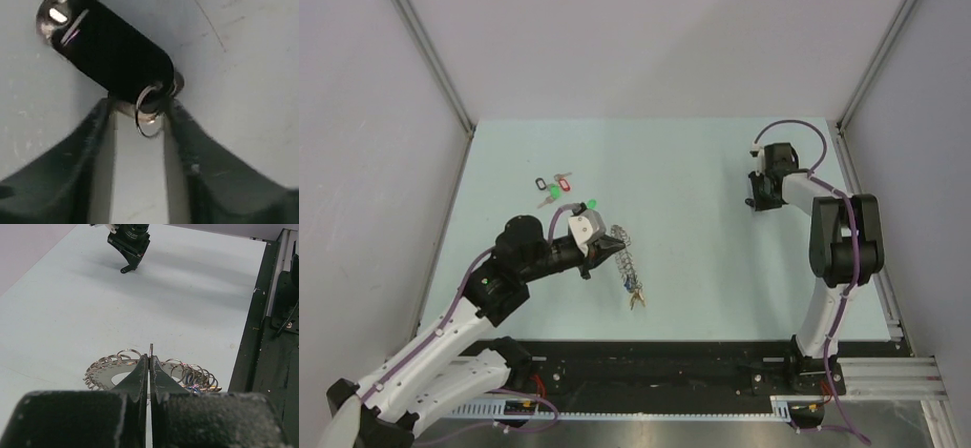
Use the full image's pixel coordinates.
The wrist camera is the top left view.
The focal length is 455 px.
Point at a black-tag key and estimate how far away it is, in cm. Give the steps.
Pixel: (108, 45)
Opposite edges: (85, 75), (131, 27)
Span in pixels = sqrt((131 - 85)^2 + (75 - 27)^2) = 66 px
True span ≈ 2.1 cm
Depth = focal length * true span / span in pixels = 455 * 2.1 / 66 = 14.5 cm
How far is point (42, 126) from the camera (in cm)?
15.5
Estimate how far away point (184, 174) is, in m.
0.09
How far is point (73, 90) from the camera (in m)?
0.15
